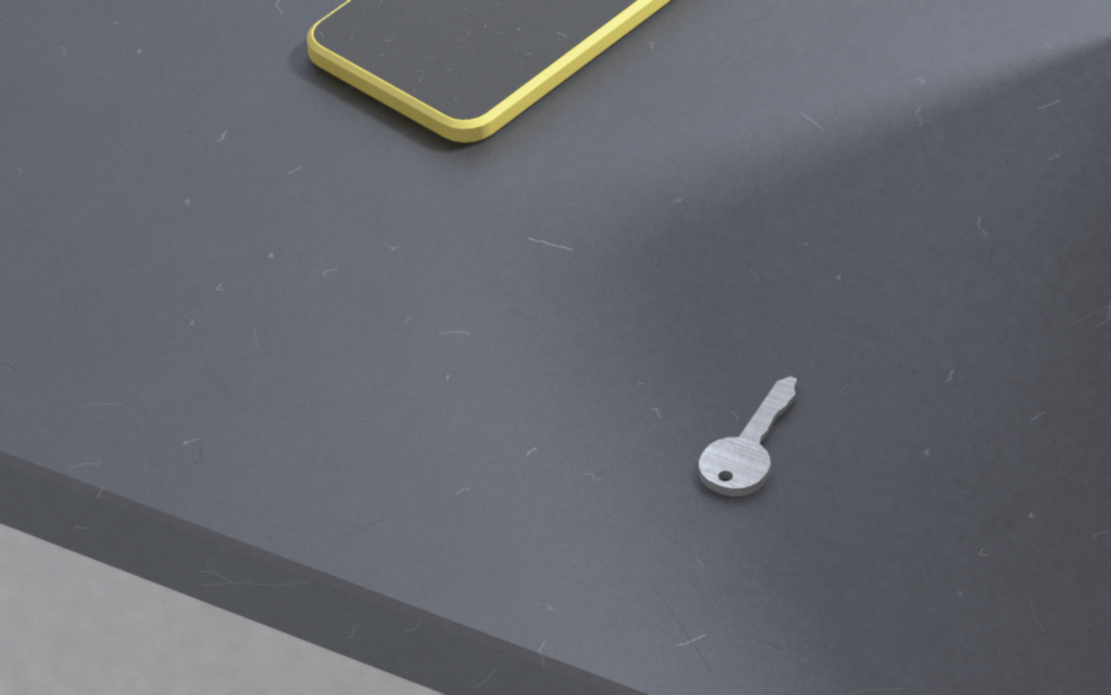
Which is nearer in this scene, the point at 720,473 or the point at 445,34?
the point at 720,473

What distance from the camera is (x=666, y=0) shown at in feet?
3.661

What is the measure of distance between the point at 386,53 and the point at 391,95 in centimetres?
1.7

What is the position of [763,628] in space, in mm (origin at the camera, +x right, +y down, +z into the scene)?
(52, 71, 937)

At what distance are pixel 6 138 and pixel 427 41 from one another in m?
0.126

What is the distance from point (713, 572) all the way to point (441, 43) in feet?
0.718

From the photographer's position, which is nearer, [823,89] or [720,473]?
[720,473]

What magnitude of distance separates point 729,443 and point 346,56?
192 millimetres

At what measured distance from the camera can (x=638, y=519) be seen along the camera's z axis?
0.966 m

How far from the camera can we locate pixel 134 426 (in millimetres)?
999

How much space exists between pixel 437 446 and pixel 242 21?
19.2 cm

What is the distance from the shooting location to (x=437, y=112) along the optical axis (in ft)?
3.526

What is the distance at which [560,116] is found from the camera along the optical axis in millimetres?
1083

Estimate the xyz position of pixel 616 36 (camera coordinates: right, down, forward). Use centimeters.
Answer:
(1.8, -9.2, 110.4)

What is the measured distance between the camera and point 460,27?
1.102 m

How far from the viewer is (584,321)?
1021mm

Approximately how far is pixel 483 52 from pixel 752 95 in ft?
0.261

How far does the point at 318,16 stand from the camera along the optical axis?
1.121 metres

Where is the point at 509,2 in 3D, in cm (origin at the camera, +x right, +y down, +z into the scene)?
(-1.4, -10.3, 110.9)

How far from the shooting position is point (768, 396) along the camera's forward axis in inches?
39.09

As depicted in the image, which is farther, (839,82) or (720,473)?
(839,82)
